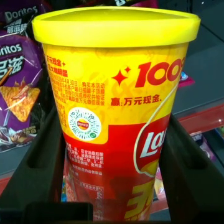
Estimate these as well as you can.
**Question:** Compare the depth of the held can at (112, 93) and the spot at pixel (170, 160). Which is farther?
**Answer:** The spot at pixel (170, 160)

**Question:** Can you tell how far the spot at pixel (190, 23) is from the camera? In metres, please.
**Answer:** 0.064 m

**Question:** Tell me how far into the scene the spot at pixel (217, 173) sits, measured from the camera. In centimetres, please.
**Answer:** 7.9 cm

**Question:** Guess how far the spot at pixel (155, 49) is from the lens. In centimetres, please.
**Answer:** 6.4 cm

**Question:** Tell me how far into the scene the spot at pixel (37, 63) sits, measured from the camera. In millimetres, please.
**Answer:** 376 mm

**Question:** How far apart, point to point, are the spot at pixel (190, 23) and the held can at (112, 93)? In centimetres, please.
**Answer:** 3.1 cm

